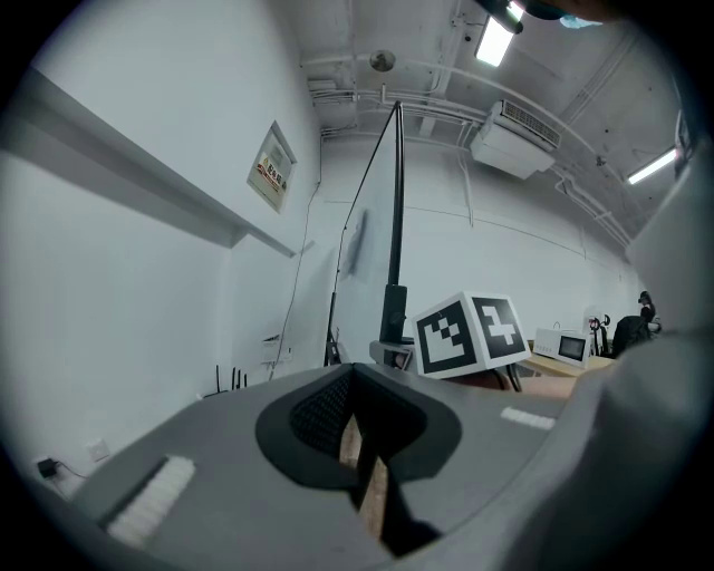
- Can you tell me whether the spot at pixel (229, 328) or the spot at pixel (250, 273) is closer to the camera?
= spot at pixel (229, 328)
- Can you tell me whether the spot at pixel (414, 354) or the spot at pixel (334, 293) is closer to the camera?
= spot at pixel (414, 354)
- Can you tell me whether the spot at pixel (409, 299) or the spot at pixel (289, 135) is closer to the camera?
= spot at pixel (289, 135)
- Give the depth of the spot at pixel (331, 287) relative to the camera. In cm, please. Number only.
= 162.4
